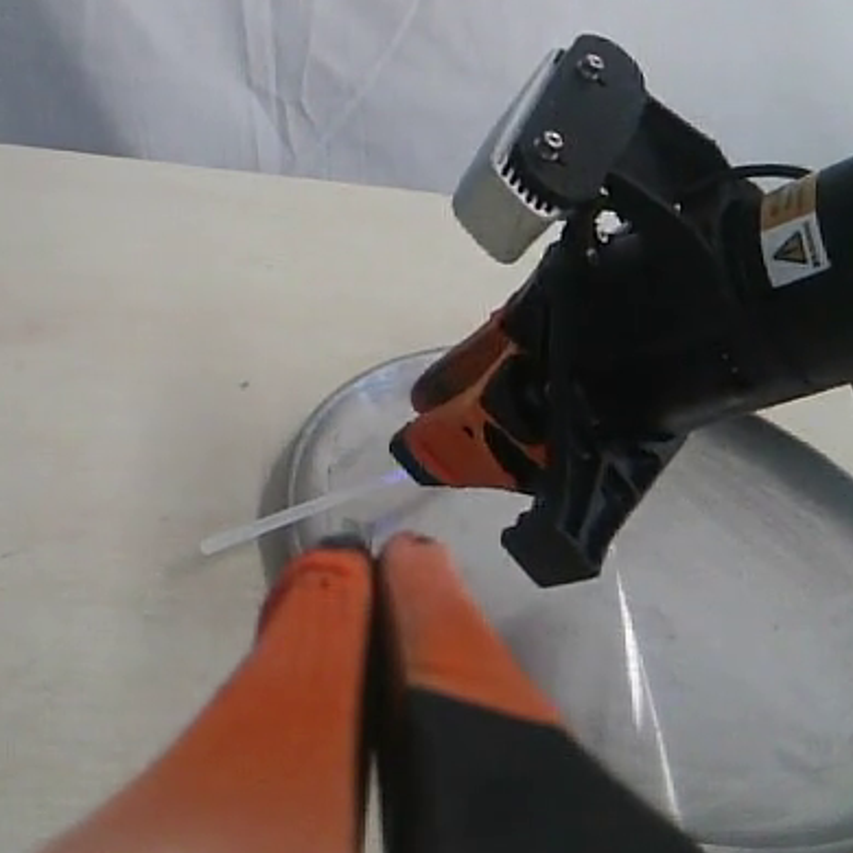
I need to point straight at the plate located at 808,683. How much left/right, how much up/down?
15.3 centimetres right, 18.0 centimetres down
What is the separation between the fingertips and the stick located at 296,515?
~27.4 centimetres
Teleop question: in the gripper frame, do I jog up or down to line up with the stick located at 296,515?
down
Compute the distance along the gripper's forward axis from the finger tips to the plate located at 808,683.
~21.2 centimetres
